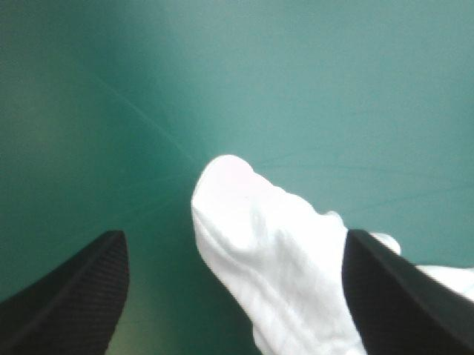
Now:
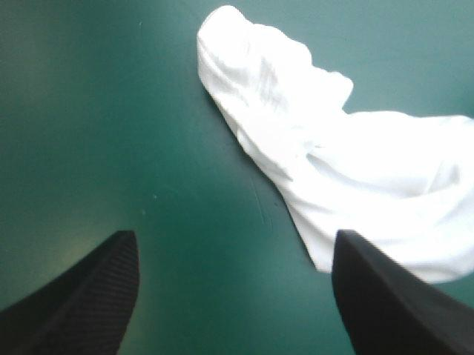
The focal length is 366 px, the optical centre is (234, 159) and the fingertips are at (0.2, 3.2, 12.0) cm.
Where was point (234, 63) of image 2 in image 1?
[241, 240]
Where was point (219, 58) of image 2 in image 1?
[222, 234]
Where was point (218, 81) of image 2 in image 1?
[222, 261]
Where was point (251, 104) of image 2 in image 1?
[269, 295]
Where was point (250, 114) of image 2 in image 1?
[270, 309]
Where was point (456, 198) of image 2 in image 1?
out of view
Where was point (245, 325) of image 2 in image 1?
out of view
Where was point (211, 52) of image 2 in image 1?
[212, 226]
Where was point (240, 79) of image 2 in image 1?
[251, 262]
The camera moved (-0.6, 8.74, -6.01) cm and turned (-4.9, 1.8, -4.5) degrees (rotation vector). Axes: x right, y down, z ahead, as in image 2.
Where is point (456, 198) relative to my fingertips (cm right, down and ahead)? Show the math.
Same point in image 1: out of view, so can't triangulate
Estimated depth: about 27.0 cm
Right of the camera: about 16.2 cm
Down from the camera: about 2.8 cm
Offset = (right, down, depth) - fingertips = (16.2, 2.8, 27.0) - (0.2, 3.2, 12.0) = (16.0, -0.4, 15.0) cm
Would closing now pinch that exact spot? no
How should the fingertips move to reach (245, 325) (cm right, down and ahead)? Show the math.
Same point in image 1: out of view, so can't triangulate
Estimated depth: about 26.5 cm
Right of the camera = (x - centre x) * depth / focal length = (245 - 234) * 26.5 / 366 = 0.8 cm
Down from the camera = (y - centre y) * depth / focal length = (325 - 159) * 26.5 / 366 = 12.0 cm
Offset = (right, down, depth) - fingertips = (0.8, 12.0, 26.5) - (0.2, 3.2, 12.0) = (0.6, 8.8, 14.5) cm
Would closing now pinch that exact spot? no
